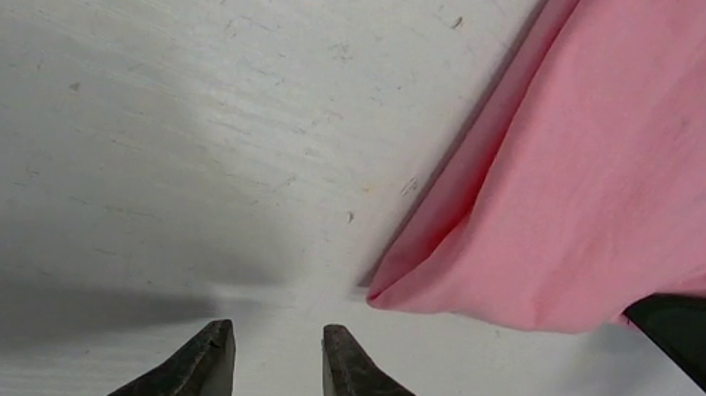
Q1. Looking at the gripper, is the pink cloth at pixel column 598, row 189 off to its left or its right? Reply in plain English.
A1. With respect to the fingers, the pink cloth at pixel column 598, row 189 is located on the right.

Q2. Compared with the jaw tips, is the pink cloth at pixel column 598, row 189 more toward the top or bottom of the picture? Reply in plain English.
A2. The pink cloth at pixel column 598, row 189 is nearer the top of the picture than the jaw tips.

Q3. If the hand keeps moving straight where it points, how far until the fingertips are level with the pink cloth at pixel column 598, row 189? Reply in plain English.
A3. The forward offset of the pink cloth at pixel column 598, row 189 from the gripper's fingertips along the gripper's axis is 2 in.

